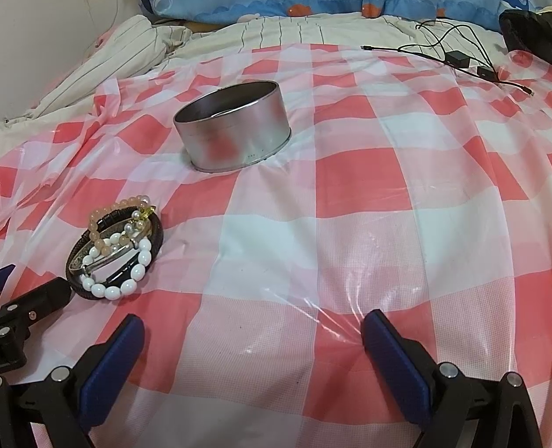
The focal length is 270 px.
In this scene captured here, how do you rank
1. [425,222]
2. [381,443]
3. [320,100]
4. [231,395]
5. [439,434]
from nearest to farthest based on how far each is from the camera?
[439,434]
[381,443]
[231,395]
[425,222]
[320,100]

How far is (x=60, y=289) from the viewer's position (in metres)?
0.123

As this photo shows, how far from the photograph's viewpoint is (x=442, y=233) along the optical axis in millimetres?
122

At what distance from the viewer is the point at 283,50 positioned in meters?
0.435

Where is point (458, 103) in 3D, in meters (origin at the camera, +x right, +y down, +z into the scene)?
(0.174, -0.116, 0.195)

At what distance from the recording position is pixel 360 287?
0.114 meters

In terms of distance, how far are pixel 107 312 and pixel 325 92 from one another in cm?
29.7

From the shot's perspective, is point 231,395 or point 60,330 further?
point 60,330

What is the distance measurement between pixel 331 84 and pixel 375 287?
278mm

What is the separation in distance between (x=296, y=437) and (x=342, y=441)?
0.016 m

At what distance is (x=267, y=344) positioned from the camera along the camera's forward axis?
0.336 ft

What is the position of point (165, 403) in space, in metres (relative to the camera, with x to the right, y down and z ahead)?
(-0.044, 0.072, 0.085)

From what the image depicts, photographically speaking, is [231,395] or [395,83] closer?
[231,395]

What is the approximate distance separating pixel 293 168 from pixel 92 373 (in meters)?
0.165

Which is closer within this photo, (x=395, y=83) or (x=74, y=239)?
(x=74, y=239)

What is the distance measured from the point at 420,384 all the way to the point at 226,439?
0.226ft

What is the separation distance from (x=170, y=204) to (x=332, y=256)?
127 millimetres

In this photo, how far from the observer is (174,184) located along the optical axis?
214 millimetres

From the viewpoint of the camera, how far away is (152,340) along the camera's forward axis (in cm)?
11.0

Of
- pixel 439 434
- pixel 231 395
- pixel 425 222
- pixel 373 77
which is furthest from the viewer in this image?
pixel 373 77

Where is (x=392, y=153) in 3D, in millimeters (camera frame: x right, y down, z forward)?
(79, -49, 168)

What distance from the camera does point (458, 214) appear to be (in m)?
0.125

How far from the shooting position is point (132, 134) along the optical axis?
0.843 feet
